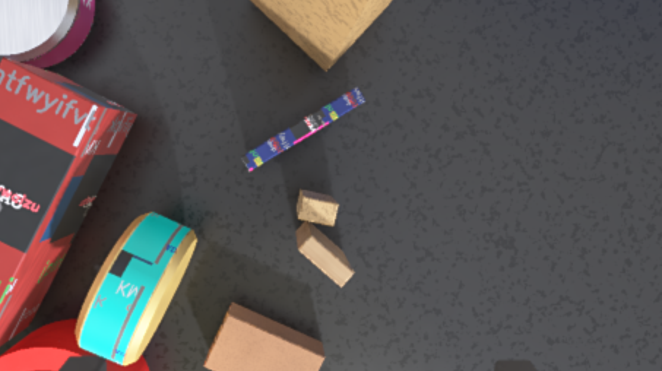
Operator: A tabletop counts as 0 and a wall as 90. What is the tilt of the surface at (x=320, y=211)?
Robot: About 0 degrees
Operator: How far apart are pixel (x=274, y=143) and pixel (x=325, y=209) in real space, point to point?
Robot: About 5.0 cm
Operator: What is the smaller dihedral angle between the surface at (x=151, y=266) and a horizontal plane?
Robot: About 35 degrees
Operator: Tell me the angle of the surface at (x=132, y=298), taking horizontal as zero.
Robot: About 11 degrees
